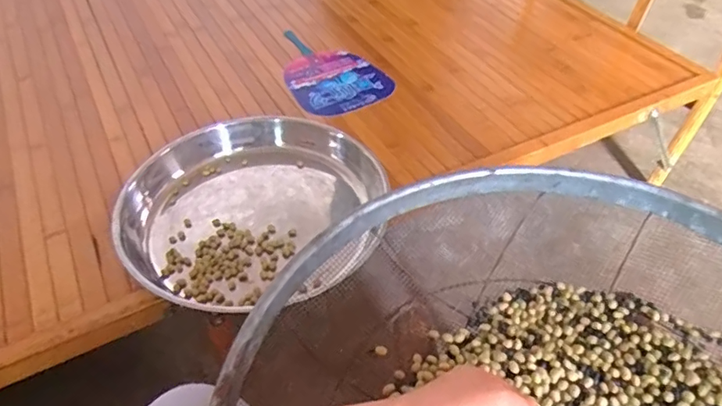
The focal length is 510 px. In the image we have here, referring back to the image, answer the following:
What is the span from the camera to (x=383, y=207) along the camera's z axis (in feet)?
1.55

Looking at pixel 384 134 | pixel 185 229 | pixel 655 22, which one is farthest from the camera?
pixel 655 22

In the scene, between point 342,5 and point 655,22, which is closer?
point 342,5

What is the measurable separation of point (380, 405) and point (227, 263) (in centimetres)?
35.3

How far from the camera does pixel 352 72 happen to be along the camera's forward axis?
36.83 inches

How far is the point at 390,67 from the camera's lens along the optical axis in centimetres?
95.3

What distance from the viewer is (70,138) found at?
0.82 metres

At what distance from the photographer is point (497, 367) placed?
44.6 cm

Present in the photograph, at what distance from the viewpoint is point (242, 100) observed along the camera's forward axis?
2.868ft

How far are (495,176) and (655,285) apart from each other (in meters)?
0.68

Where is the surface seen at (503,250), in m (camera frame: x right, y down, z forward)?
(0.149, 0.049, 0.536)

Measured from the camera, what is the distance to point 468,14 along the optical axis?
1132 mm

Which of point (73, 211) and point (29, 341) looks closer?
point (29, 341)

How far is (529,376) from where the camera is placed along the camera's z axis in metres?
0.44

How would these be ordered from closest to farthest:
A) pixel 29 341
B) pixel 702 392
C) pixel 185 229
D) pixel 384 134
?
pixel 702 392
pixel 29 341
pixel 185 229
pixel 384 134

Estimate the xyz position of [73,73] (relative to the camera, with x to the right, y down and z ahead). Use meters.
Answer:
(-0.527, -0.237, 0.943)

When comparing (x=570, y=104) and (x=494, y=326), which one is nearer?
(x=494, y=326)

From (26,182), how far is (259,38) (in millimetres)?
494

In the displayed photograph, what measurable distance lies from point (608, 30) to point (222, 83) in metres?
0.78

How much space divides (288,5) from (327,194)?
1.916ft

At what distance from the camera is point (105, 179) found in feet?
2.41

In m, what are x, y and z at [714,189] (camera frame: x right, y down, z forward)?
(0.801, -0.031, 1.165)

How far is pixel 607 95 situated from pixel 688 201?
18.76 inches
